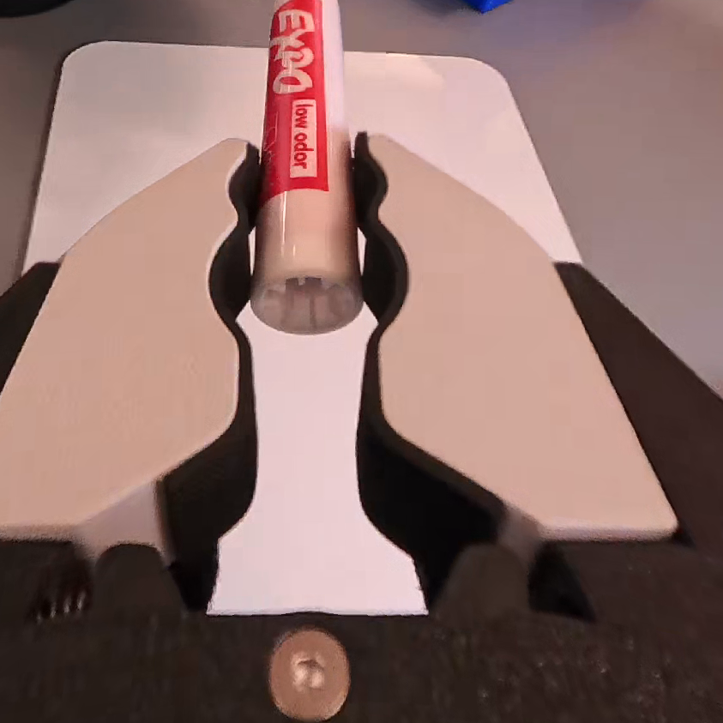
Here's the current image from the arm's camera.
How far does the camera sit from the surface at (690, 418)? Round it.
8 cm
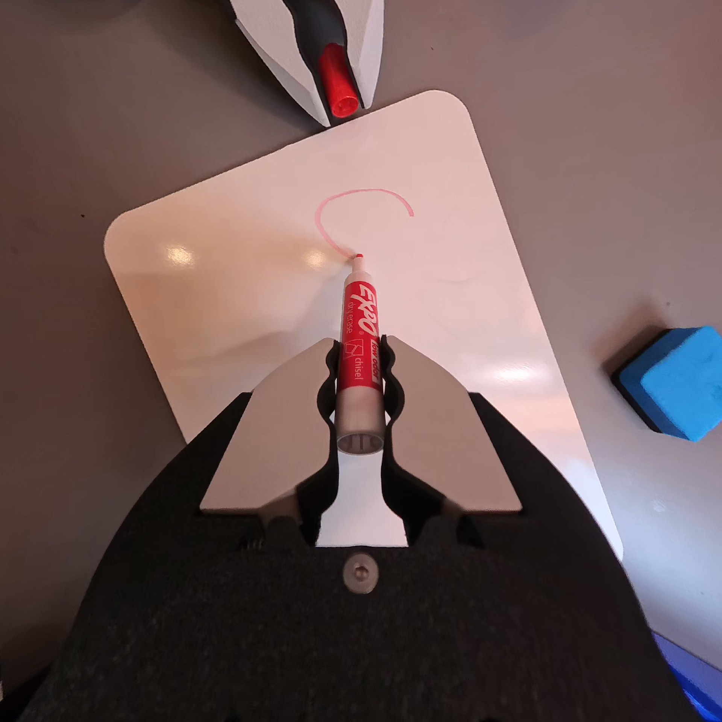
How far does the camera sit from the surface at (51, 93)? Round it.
18 cm
